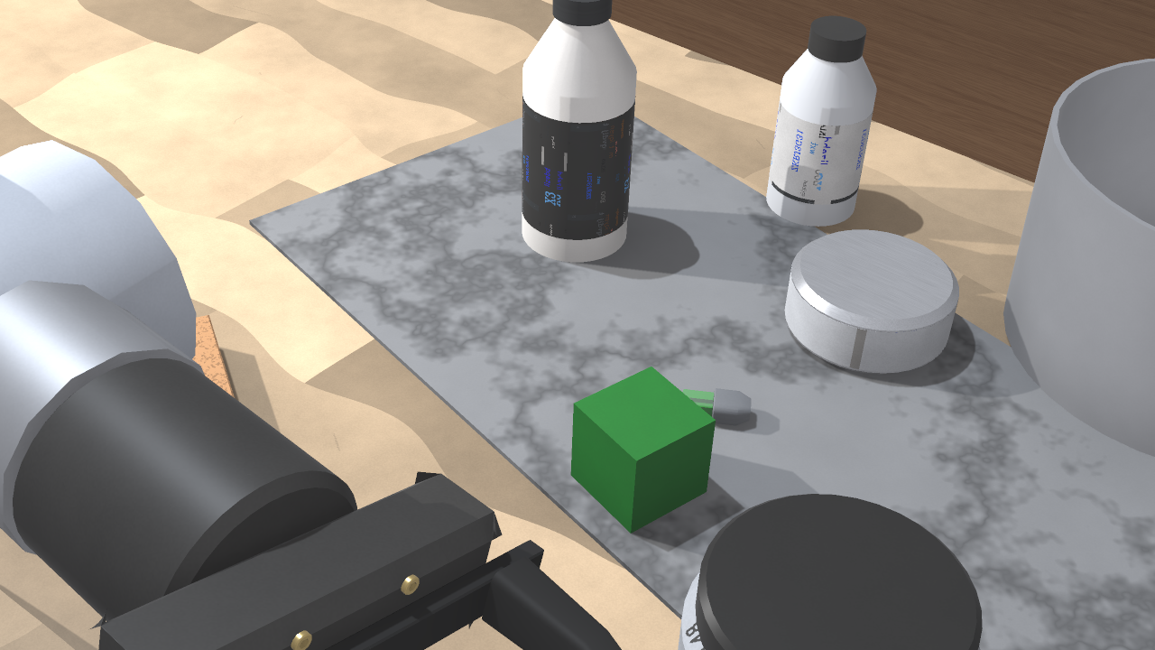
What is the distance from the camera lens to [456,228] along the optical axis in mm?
774

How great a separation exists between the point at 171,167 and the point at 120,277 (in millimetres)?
451

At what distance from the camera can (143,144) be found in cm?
83.9

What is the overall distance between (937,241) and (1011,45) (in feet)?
8.137

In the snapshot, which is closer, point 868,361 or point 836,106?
point 868,361

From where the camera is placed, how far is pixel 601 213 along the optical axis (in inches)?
28.96

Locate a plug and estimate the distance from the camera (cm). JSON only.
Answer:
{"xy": [723, 404], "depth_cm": 64.6}

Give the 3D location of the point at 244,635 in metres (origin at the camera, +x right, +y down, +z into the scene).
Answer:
(-0.072, 0.067, 0.295)

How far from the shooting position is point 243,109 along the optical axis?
876 mm

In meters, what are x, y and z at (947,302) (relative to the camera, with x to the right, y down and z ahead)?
(0.183, -0.011, 0.676)

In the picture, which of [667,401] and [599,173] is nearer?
[667,401]

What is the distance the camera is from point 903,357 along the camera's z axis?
0.674 m

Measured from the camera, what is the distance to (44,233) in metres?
0.382

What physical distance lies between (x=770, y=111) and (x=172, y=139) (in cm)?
38.2

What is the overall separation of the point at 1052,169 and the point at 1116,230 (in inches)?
2.15

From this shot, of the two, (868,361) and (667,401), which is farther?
(868,361)

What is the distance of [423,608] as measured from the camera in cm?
33.4

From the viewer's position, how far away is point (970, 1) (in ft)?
10.644
